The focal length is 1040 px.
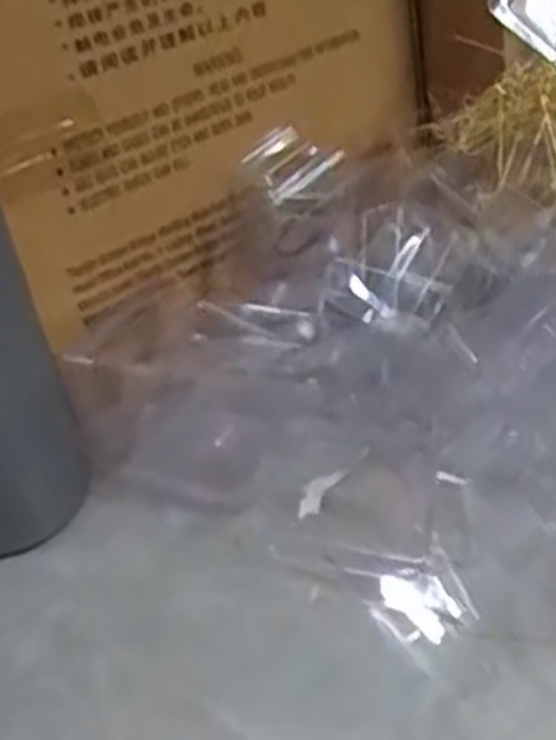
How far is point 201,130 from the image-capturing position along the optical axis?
1.897 feet

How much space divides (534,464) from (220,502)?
0.157 metres

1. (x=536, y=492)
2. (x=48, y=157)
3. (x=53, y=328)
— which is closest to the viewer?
(x=536, y=492)

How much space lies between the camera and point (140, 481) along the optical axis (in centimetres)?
54.3

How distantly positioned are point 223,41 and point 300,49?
2.04 inches

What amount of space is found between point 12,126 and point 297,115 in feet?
0.579

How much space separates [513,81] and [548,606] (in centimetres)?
27.1

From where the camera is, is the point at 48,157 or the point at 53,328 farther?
the point at 53,328

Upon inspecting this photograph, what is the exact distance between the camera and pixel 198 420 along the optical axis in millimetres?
558

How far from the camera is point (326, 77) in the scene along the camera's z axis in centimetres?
61.3

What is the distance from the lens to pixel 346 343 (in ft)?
1.886

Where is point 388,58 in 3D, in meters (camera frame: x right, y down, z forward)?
(0.069, -0.192, 0.632)

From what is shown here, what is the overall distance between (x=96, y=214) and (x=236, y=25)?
0.127m

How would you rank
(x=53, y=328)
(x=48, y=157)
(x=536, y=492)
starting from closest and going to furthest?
(x=536, y=492) → (x=48, y=157) → (x=53, y=328)

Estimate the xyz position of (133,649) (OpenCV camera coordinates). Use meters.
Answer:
(-0.062, 0.123, 0.469)

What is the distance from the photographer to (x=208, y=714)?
432 mm

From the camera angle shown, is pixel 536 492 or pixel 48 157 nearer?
pixel 536 492

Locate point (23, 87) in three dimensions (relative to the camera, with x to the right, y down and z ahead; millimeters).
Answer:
(-120, -135, 506)

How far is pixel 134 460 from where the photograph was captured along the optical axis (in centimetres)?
55.1

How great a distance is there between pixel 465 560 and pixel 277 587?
0.088 metres

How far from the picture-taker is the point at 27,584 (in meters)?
0.513

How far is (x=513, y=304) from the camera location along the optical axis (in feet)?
1.799

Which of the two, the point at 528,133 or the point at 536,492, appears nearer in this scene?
the point at 536,492
